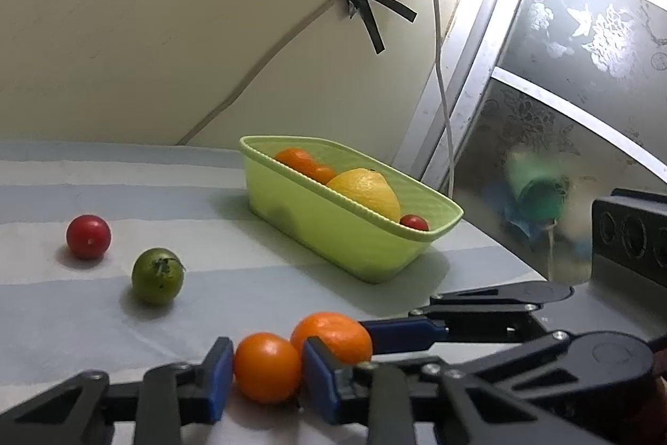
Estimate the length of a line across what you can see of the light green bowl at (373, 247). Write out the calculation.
True size ~ 15.2 cm
Edge pixels: (240, 149), (425, 249)
Size in pixels = sqrt((425 - 240)**2 + (249 - 149)**2) = 210 px
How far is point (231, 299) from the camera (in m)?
0.219
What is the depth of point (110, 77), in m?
0.357
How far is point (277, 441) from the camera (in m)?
0.151
